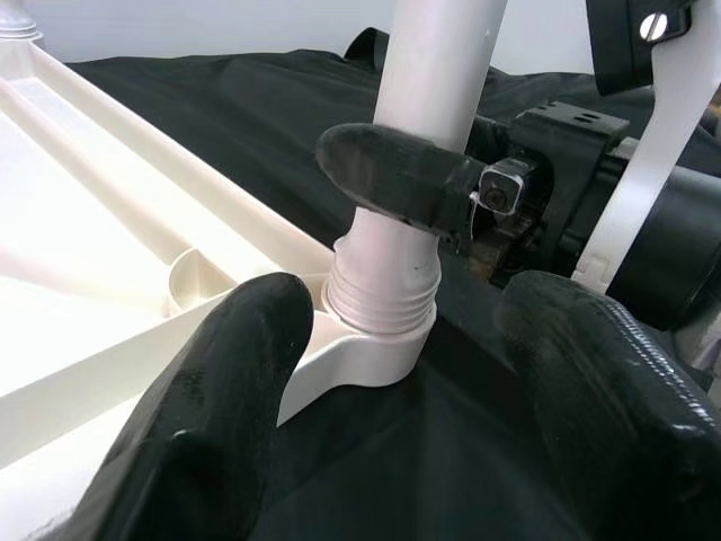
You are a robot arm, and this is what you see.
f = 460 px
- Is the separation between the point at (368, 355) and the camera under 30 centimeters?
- Yes.
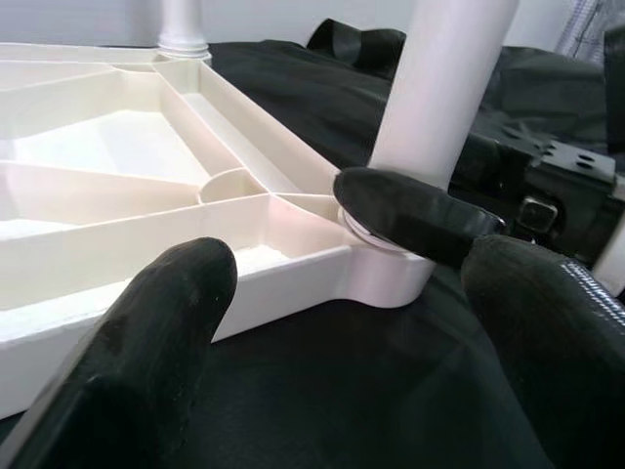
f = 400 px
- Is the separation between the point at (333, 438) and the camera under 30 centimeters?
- Yes.
